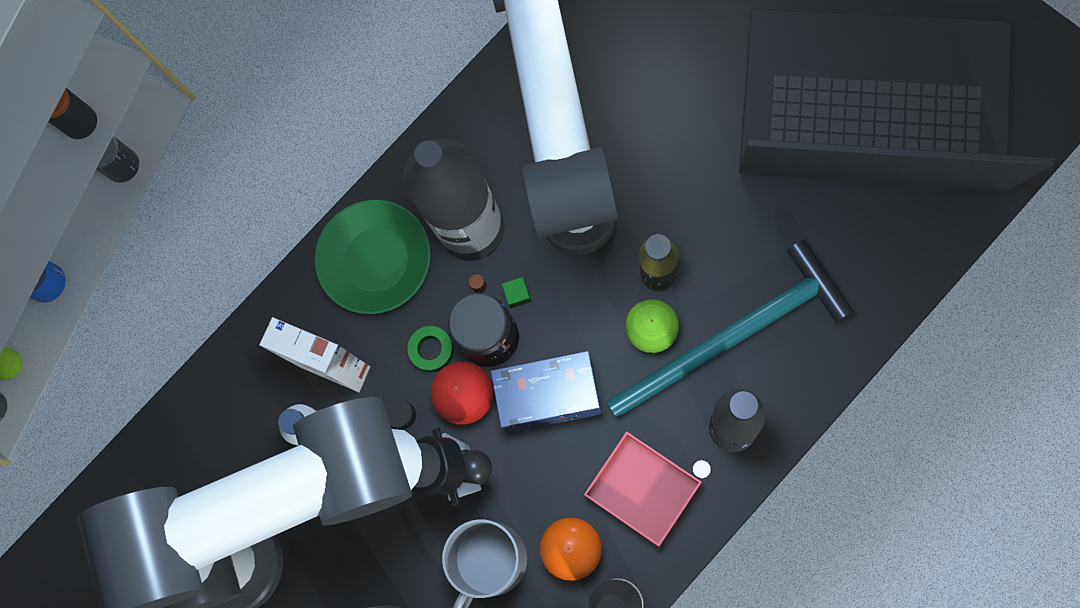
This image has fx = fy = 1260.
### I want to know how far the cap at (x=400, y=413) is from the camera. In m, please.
1.60

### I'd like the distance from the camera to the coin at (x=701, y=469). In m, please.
1.57

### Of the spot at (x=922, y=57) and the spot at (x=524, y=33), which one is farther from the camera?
spot at (x=922, y=57)

